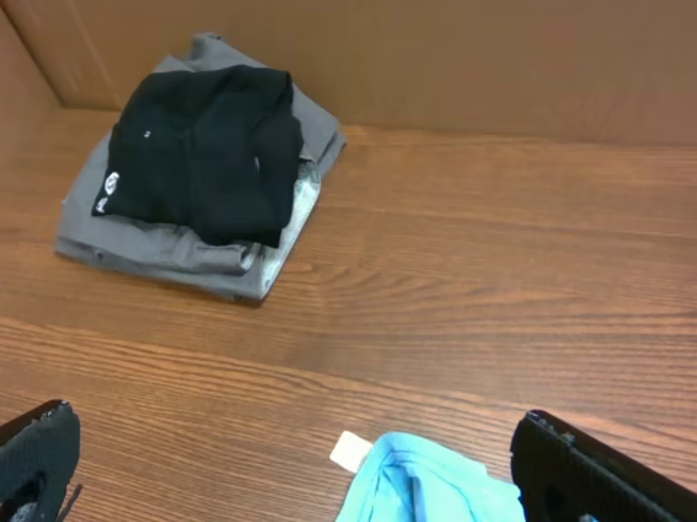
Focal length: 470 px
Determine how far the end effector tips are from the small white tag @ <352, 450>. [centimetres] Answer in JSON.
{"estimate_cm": 30.7}
